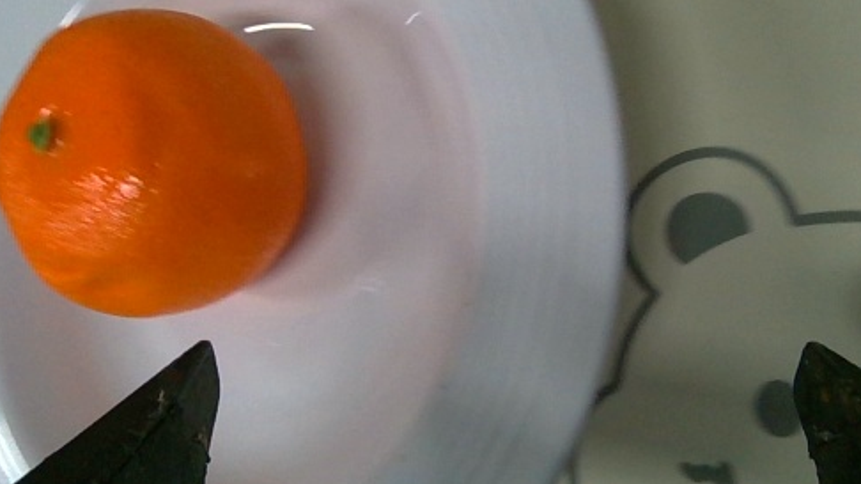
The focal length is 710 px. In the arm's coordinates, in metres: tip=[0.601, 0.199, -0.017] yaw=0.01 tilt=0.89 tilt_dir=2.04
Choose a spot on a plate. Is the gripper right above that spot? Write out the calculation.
Plate: at (410, 364)
Where the gripper would land: (553, 367)
Offset right in the image: about -0.046 m
Offset up in the image: about 0.001 m
Image right, in the arm's axes = (cos(yaw), sin(yaw)) = (cos(0.01), sin(0.01)) = (1.000, 0.010)
Image up, in the arm's axes = (-sin(yaw), cos(yaw)) = (-0.010, 1.000)
Move = offset right * image right + offset up * image up = -0.046 * (1.000, 0.010) + 0.001 * (-0.010, 1.000) = (-0.046, 0.001) m
New position = tip + move = (0.601, 0.199) + (-0.046, 0.001) = (0.555, 0.200) m
Length of the move = sqrt((-0.046)^2 + 0.001^2) = 0.046 m
Lined up (within 0.02 m)? 0.046 >= 0.02, so no
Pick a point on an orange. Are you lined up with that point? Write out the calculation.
Orange: at (151, 155)
Where the gripper would land: (553, 367)
Offset right in the image: about -0.077 m
Offset up in the image: about 0.042 m
Image right, in the arm's axes = (cos(yaw), sin(yaw)) = (cos(0.01), sin(0.01)) = (1.000, 0.010)
Image up, in the arm's axes = (-sin(yaw), cos(yaw)) = (-0.010, 1.000)
Move = offset right * image right + offset up * image up = -0.077 * (1.000, 0.010) + 0.042 * (-0.010, 1.000) = (-0.077, 0.041) m
New position = tip + move = (0.601, 0.199) + (-0.077, 0.041) = (0.524, 0.240) m
Length of the move = sqrt((-0.077)^2 + 0.041^2) = 0.087 m
Lined up (within 0.02 m)? 0.087 >= 0.02, so no
